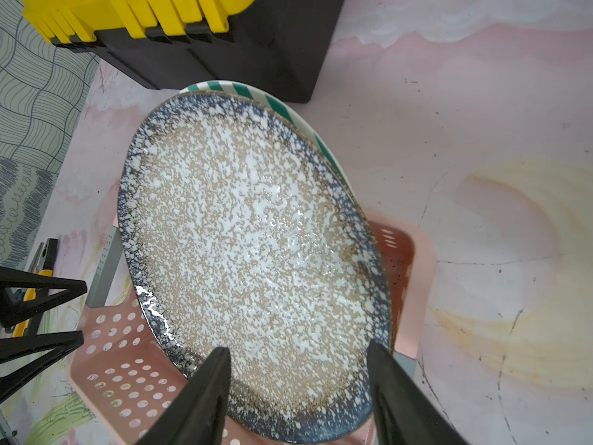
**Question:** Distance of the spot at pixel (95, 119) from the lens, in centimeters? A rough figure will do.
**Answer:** 50 centimeters

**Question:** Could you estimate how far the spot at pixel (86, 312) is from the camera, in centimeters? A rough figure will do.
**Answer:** 25 centimeters

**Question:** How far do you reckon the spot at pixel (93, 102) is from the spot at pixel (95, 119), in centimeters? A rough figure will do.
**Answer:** 4 centimeters

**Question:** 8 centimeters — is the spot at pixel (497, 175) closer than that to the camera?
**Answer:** No

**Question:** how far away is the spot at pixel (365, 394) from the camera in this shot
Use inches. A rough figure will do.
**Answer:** 6 inches

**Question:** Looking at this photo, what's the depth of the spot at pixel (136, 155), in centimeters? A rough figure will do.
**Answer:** 22 centimeters

